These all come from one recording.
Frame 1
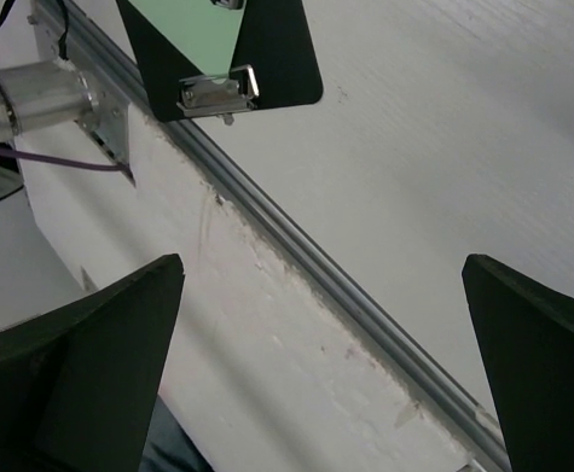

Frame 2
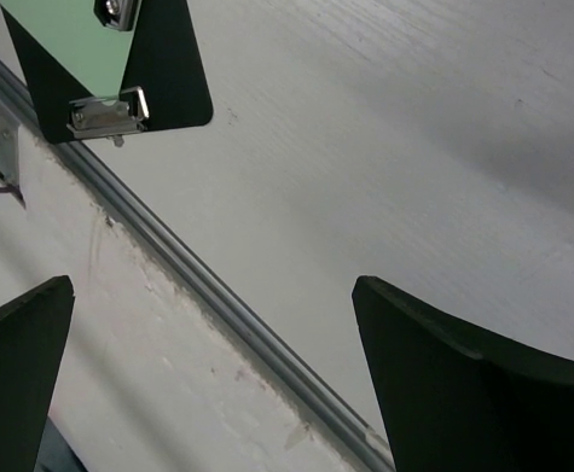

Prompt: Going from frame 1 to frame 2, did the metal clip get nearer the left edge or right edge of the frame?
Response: Left edge.

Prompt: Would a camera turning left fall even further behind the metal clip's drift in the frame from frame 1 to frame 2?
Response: No.

